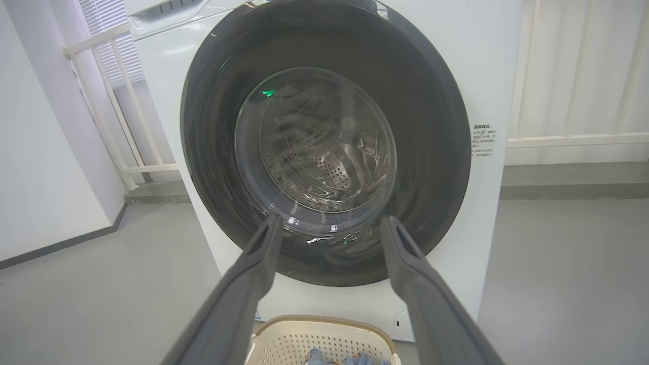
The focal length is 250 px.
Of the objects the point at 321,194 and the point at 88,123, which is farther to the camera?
the point at 88,123

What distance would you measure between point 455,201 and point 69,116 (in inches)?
74.52

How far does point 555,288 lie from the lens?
657 mm

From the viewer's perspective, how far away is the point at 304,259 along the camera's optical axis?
1.616 feet

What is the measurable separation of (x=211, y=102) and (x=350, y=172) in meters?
0.265

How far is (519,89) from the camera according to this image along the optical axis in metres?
1.048

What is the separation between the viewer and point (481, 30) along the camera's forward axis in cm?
29.5

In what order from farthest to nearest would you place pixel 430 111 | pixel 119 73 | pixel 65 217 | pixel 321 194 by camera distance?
pixel 119 73 > pixel 65 217 > pixel 321 194 > pixel 430 111

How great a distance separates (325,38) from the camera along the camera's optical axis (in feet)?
1.035

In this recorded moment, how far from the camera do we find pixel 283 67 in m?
0.366

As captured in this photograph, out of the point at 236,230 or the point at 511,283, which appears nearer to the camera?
the point at 236,230

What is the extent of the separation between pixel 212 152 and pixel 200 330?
454mm

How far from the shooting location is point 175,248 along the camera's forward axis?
1169mm

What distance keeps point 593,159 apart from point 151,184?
278.5 centimetres

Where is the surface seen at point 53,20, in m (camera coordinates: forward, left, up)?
(1.341, 1.573, 1.061)

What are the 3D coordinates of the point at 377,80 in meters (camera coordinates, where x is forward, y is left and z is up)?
(0.324, -0.070, 0.159)

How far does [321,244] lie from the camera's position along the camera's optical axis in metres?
0.479
